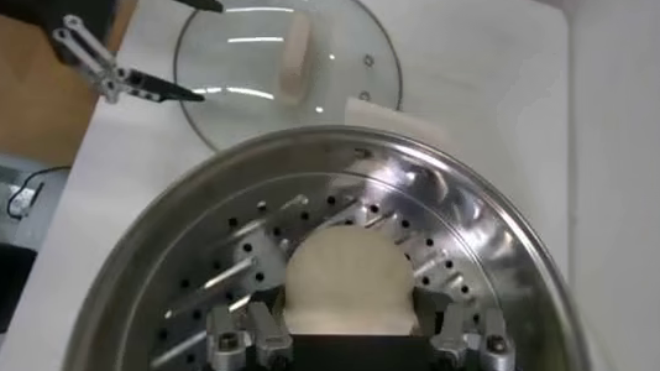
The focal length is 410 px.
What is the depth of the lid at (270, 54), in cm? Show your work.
Physical size ≈ 27.3 cm
Edges: (176, 76), (383, 30)
Size in pixels = √((383 - 176)² + (76 - 30)²) = 212 px
Depth = focal length · physical size / size in pixels = 410 · 27.3 / 212 = 52.8 cm
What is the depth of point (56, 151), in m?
1.123
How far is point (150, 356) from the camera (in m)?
0.256
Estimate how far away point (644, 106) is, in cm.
45.1
